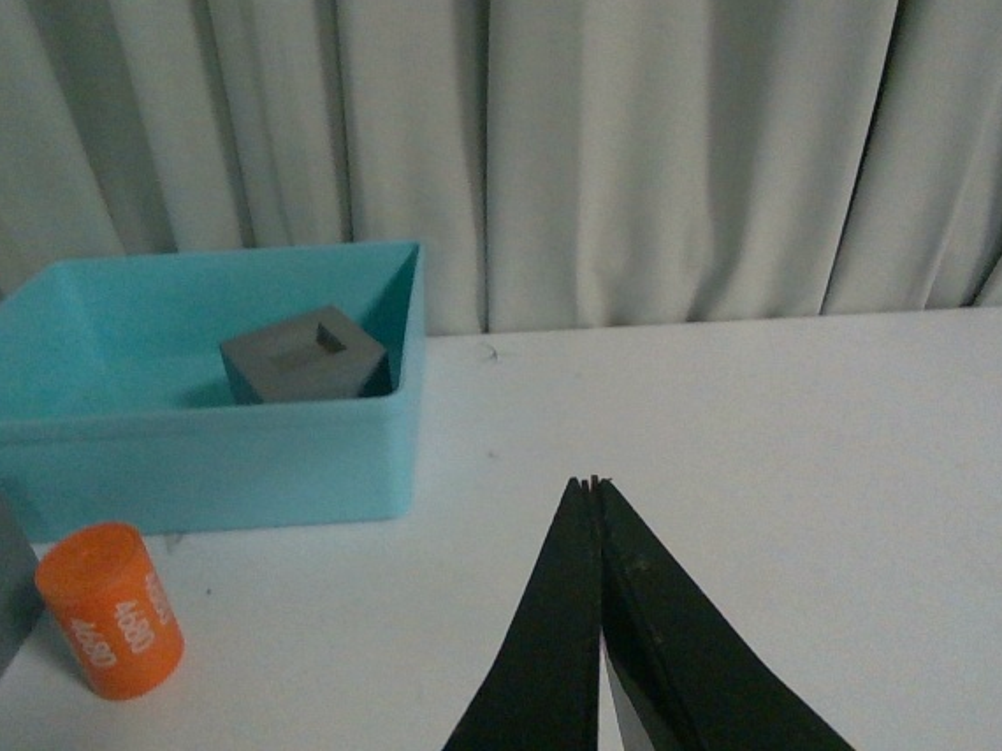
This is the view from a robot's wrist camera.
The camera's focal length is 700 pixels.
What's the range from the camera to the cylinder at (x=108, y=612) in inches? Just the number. 12.9
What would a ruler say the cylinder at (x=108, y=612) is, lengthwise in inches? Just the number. 3.6
